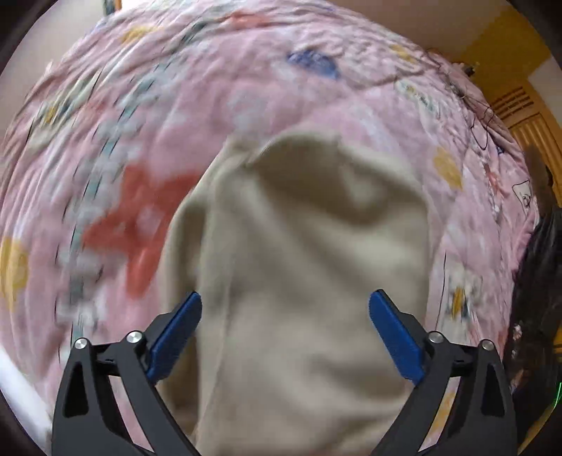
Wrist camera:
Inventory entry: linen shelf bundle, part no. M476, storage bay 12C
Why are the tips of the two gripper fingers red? They aren't red; the tips are blue.
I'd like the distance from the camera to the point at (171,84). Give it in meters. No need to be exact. Approx. 0.27 m.
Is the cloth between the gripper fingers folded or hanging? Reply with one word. Folded
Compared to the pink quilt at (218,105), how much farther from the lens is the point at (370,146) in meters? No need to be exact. Approx. 0.06 m.
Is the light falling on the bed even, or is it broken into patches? It is broken into patches, with many soft bright spots scattered over the fabric.
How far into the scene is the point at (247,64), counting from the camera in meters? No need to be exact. Approx. 0.32 m.
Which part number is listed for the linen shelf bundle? Part no. M476
